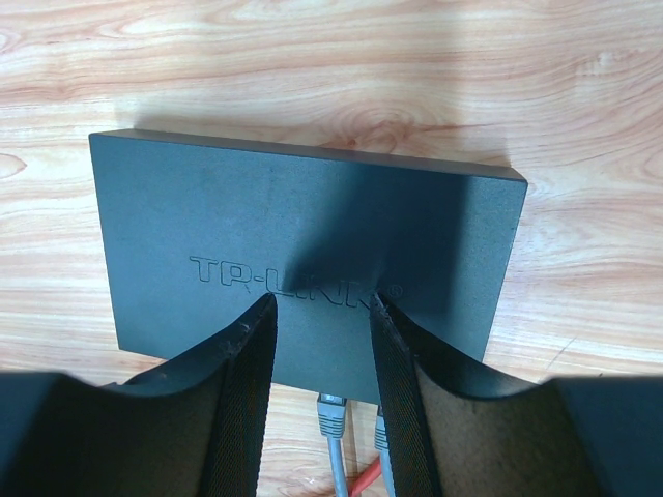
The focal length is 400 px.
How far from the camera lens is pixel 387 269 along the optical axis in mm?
142

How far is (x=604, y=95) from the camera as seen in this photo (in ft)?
0.43

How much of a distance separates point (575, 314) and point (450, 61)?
110 millimetres

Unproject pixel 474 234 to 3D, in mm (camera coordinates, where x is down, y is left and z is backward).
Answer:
(-4, -48, -131)

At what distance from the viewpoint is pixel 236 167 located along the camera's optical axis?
5.58 inches

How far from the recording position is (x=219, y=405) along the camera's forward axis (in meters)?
0.07

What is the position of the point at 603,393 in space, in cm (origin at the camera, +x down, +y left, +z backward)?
(1.2, -2.3, -3.3)

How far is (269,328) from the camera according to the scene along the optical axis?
0.408ft

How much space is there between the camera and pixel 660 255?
0.14m

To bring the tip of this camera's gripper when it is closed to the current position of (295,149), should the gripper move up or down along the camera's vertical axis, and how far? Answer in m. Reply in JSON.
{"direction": "up", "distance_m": 0.056}

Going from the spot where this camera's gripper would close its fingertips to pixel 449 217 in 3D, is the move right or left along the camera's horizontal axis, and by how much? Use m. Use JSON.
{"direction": "right", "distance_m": 0.041}

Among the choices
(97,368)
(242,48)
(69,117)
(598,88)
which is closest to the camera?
(598,88)

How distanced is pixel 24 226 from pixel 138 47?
0.382 ft

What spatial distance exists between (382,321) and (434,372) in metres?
0.04

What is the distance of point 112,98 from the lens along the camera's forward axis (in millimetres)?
170

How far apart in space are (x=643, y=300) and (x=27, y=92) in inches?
10.75

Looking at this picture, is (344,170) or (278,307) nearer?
(344,170)

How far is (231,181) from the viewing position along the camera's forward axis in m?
0.14

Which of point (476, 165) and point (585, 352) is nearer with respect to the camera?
point (476, 165)

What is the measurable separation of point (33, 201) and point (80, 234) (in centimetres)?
2.9

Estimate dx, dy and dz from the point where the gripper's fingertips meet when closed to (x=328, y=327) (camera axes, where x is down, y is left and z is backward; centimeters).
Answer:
(1.1, -0.2, -0.8)

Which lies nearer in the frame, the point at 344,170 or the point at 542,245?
the point at 344,170

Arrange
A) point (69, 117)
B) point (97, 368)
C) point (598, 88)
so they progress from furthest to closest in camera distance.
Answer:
point (97, 368) → point (69, 117) → point (598, 88)

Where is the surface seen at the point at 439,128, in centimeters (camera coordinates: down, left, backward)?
(-4.3, -4.1, -14.7)

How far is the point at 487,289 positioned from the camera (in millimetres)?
137

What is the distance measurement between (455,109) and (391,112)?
0.02m

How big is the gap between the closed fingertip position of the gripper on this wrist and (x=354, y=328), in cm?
1.7
